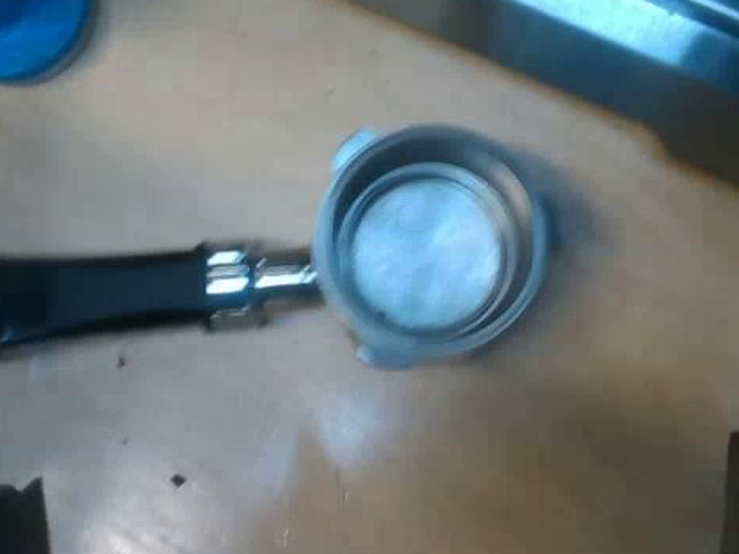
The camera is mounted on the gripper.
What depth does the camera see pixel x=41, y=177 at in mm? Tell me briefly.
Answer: 294mm.
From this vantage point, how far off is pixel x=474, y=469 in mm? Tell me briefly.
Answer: Roughly 275mm.
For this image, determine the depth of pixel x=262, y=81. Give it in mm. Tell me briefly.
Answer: It's roughly 295mm from the lens.
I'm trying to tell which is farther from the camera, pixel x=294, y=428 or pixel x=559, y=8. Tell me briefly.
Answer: I think pixel x=294, y=428.
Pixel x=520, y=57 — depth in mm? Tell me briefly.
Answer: 260mm from the camera.
